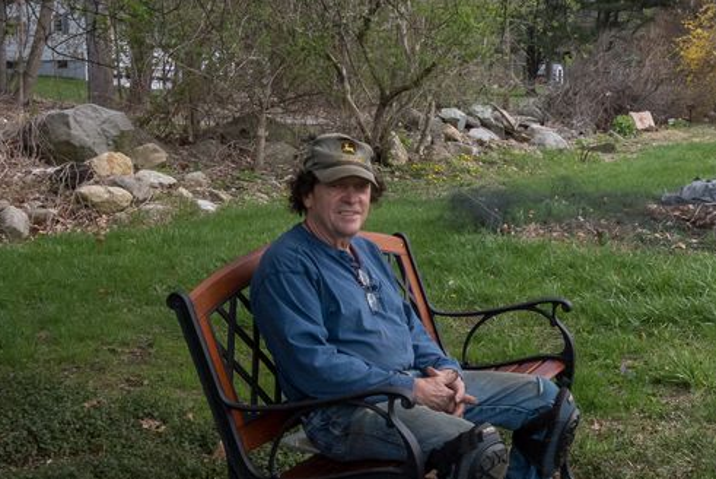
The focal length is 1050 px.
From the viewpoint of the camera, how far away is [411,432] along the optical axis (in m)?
2.97

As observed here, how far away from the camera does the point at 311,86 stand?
15961mm

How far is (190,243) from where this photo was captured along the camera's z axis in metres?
9.43

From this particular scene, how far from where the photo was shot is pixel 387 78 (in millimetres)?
15926

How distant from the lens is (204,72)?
15.1 meters

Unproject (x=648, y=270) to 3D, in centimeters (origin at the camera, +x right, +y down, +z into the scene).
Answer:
(207, 22, 737)

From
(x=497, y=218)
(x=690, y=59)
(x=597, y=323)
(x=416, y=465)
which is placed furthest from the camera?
(x=690, y=59)

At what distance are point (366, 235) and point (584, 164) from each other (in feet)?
46.7

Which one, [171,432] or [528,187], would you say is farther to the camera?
[528,187]

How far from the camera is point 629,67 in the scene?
25.3 metres

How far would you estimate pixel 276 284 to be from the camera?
3.24 meters

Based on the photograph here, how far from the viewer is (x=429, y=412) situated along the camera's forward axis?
3.08m

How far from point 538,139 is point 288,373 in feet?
60.8

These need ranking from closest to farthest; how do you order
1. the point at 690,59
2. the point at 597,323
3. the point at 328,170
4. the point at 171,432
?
the point at 328,170 < the point at 171,432 < the point at 597,323 < the point at 690,59

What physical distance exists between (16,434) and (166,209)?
6.96 meters

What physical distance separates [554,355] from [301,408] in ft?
4.78

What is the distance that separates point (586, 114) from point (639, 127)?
1746mm

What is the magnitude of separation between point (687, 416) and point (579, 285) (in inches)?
96.6

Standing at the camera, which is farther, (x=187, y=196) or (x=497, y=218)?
(x=187, y=196)

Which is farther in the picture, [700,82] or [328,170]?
[700,82]

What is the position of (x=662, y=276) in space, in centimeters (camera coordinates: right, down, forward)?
(211, 25, 713)

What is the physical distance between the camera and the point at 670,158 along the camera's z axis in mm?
16764

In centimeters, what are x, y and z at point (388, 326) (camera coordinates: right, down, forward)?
(10, 28, 346)
